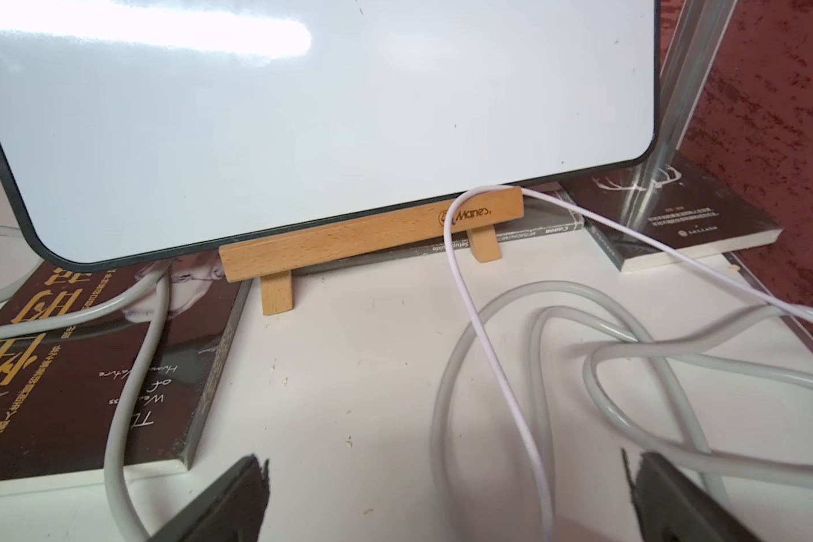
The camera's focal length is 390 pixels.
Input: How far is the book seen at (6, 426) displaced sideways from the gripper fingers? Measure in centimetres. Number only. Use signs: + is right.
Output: -21.8
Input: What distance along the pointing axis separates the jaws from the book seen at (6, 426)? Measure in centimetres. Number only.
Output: 7.1
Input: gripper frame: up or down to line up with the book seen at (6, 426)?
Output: down
